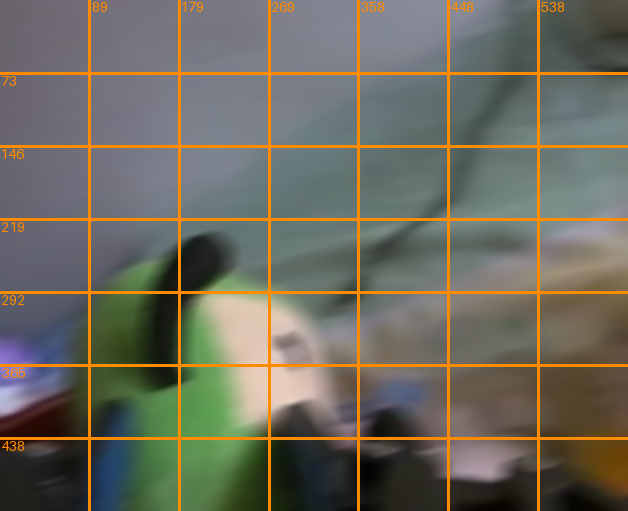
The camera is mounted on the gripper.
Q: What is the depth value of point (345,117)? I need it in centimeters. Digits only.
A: 69.4
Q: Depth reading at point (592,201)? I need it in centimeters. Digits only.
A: 40.0
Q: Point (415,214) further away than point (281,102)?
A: no
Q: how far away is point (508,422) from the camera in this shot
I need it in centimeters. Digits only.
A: 34.7
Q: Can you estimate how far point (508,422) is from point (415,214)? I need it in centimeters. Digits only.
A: 20.5
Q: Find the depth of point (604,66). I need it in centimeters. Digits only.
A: 46.0
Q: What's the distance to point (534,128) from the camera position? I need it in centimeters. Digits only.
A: 47.8
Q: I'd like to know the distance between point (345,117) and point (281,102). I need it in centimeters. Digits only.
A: 6.7
